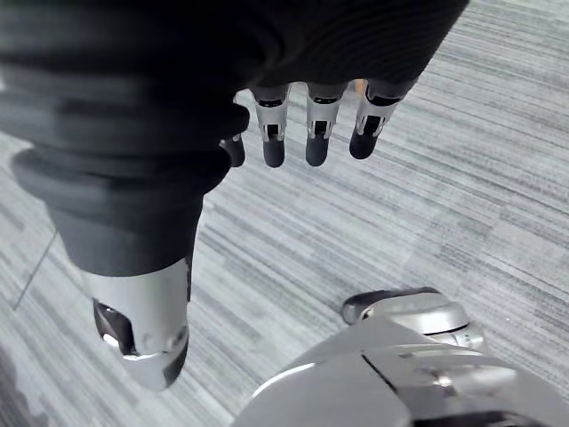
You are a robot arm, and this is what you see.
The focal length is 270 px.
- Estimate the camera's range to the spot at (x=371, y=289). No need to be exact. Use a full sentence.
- Relative to the camera, the spot at (x=371, y=289) sits at a depth of 57 centimetres.
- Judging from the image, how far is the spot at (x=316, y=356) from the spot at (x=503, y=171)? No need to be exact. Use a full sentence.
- The distance of the spot at (x=316, y=356) from the spot at (x=503, y=171) is about 60 centimetres.
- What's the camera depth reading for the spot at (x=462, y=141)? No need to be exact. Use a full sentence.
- The z-distance from the camera to the spot at (x=462, y=141) is 57 centimetres.
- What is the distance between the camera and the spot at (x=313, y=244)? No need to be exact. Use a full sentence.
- Along the camera's viewing axis, the spot at (x=313, y=244) is 61 centimetres out.
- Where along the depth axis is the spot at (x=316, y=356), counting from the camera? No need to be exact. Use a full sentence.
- The spot at (x=316, y=356) appears at a camera distance of 16 centimetres.
